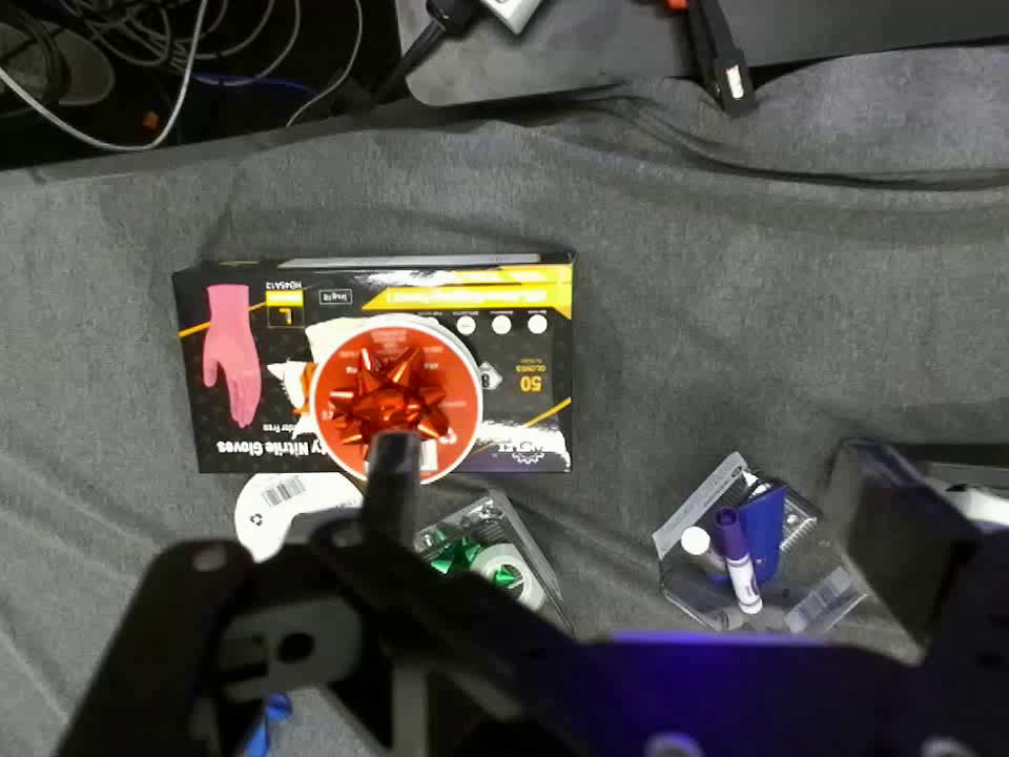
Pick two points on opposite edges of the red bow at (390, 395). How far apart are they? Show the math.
Real size: about 5.8 cm
Edge pixels: (333, 409), (432, 385)
Apparent size = sqrt((432 - 333)^2 + (409 - 385)^2) = 102 px
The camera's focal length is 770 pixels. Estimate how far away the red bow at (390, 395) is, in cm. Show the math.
Depth = focal length * real size / apparent size = 770 * 5.8 / 102 = 43.8 cm
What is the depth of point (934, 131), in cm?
44.1
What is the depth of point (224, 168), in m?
0.494
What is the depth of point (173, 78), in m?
1.141
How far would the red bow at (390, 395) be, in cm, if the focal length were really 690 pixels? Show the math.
Depth = focal length * real size / apparent size = 690 * 5.8 / 102 = 39.2 cm
